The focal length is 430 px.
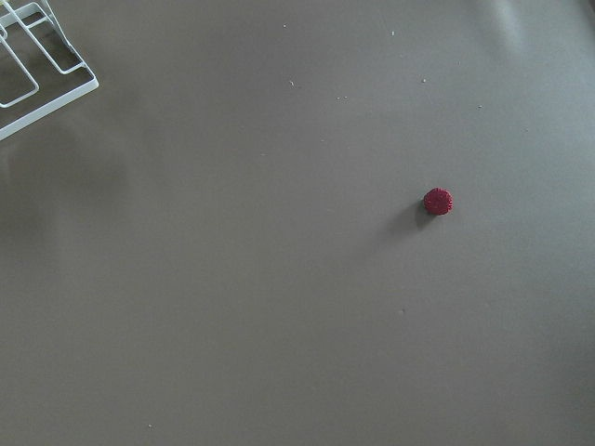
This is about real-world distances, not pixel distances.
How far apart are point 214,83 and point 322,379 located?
0.360 metres

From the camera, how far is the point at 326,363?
0.441m

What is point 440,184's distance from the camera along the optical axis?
1.715 ft

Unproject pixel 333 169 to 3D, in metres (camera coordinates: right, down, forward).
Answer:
(0.041, -0.066, 0.508)

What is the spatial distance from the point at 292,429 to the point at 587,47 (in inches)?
25.97

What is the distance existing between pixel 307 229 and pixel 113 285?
0.683 feet

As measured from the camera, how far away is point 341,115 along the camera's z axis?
53.2 cm

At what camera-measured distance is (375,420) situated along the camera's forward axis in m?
0.432

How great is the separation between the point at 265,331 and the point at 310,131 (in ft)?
0.784

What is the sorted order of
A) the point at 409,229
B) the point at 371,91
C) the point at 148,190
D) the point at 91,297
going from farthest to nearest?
the point at 371,91 > the point at 409,229 > the point at 148,190 > the point at 91,297

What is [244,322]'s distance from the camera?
0.441m

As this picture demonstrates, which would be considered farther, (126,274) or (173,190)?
(173,190)

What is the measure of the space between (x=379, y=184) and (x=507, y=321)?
0.686 ft

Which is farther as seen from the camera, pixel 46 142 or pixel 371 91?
pixel 371 91

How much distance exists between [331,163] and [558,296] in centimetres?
30.5

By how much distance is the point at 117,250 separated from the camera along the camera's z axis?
0.445m

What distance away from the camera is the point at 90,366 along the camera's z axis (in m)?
0.410

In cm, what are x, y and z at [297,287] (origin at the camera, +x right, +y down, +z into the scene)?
(-0.1, 6.6, 46.0)

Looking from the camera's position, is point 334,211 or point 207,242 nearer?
point 207,242

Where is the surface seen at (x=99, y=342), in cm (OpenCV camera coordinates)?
(-19.2, 11.3, 41.7)

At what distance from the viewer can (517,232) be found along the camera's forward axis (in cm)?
51.8

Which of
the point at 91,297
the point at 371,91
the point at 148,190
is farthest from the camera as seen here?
the point at 371,91

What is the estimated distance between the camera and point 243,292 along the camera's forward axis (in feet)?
1.478
